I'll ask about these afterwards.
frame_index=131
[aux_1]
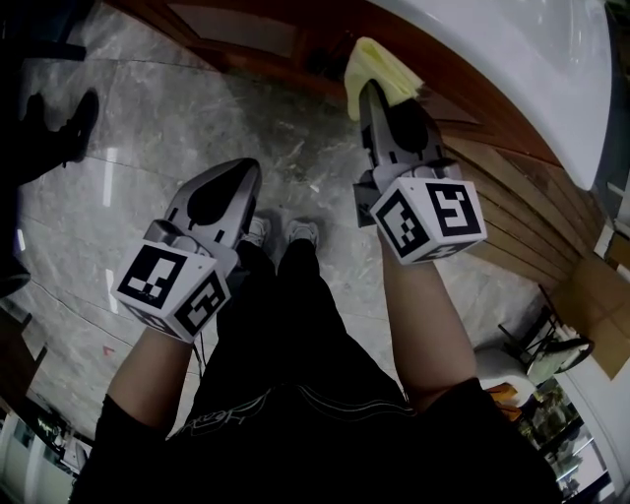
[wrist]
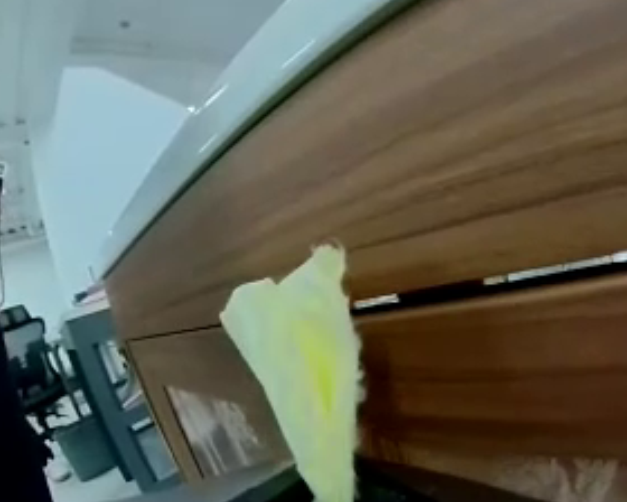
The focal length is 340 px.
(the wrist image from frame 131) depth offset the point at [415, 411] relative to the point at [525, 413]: 25 millimeters
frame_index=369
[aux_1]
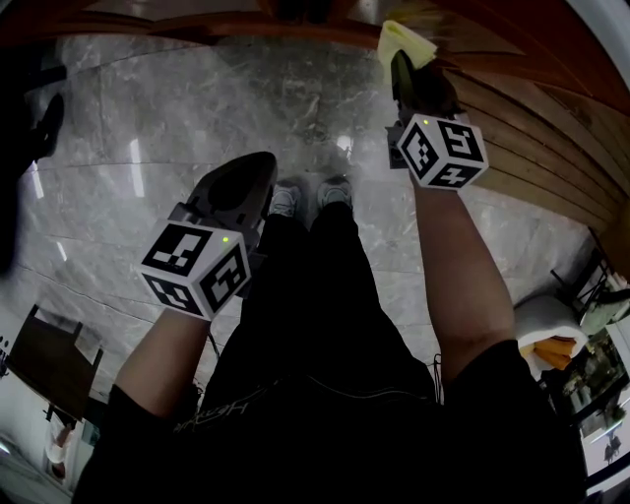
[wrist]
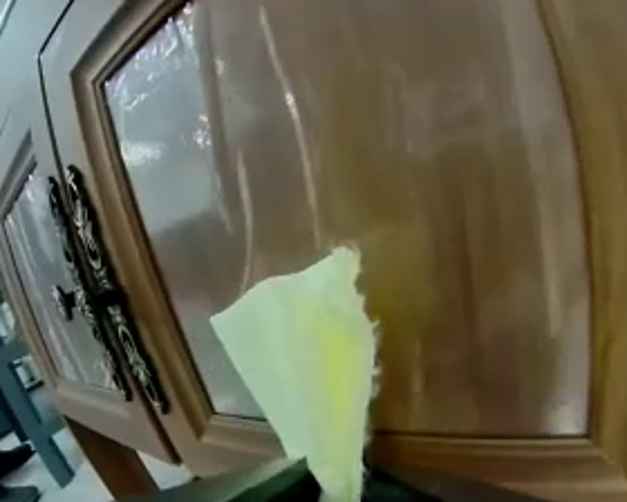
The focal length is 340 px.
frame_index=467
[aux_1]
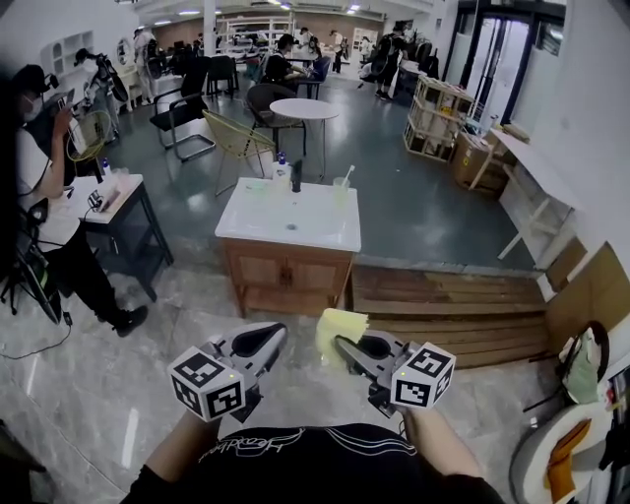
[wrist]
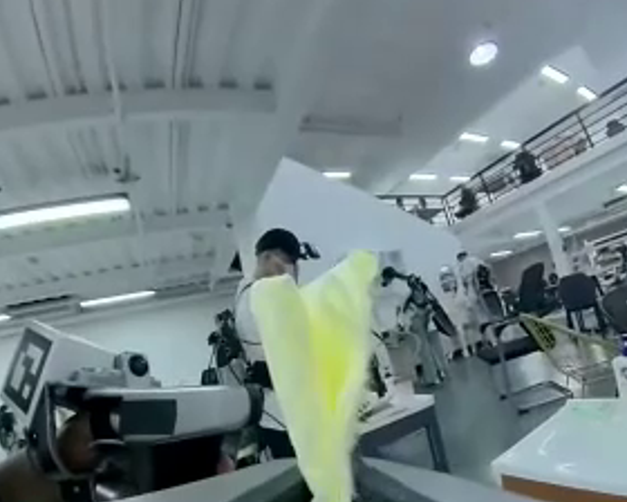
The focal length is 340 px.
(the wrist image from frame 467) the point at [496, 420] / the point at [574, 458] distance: 1894 millimeters
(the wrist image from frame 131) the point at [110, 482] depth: 1363 millimeters
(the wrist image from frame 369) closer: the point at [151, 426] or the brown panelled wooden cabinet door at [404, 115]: The brown panelled wooden cabinet door at [404, 115]
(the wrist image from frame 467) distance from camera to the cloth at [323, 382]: 82 millimeters
